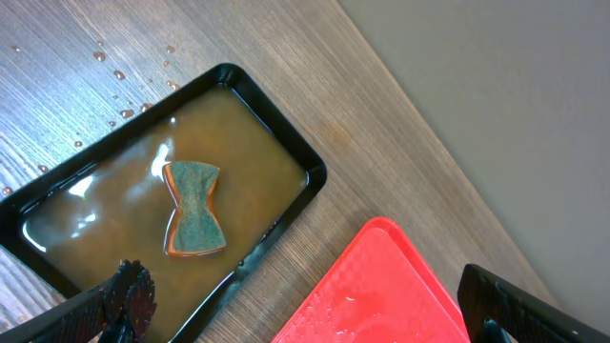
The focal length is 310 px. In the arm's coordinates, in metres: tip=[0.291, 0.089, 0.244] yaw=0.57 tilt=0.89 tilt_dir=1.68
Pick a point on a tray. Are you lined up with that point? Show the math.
Tray: pixel (225, 75)
Going straight down, the gripper lands at: (178, 273)
Offset right in the image: about 0.021 m
Offset up in the image: about 0.227 m
Image right, in the arm's axes = (cos(yaw), sin(yaw)) = (cos(0.57), sin(0.57)) = (0.842, 0.540)
Image up, in the arm's axes = (-sin(yaw), cos(yaw)) = (-0.540, 0.842)
Move = offset right * image right + offset up * image up = 0.021 * (0.842, 0.540) + 0.227 * (-0.540, 0.842) = (-0.105, 0.202) m
Target = tip + move = (0.291, 0.089) + (-0.105, 0.202) = (0.186, 0.291) m
Distance to move = sqrt((-0.105)^2 + 0.202^2) = 0.228 m
Lined up (within 0.02 m)? 0.228 >= 0.02, so no
